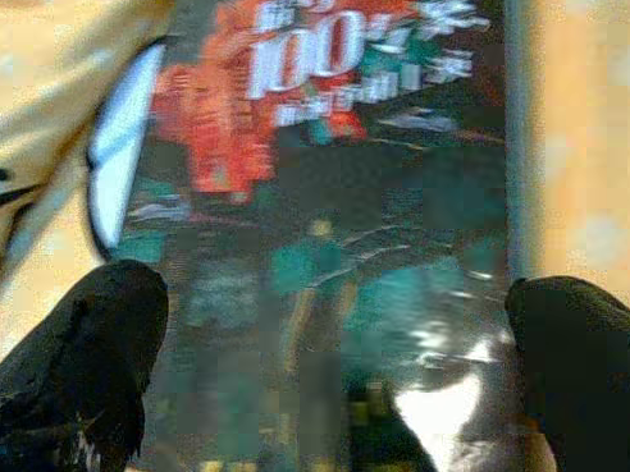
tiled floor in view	No.
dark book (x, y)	(327, 261)
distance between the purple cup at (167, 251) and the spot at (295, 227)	Not in this picture.
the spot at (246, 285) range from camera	161 millimetres.
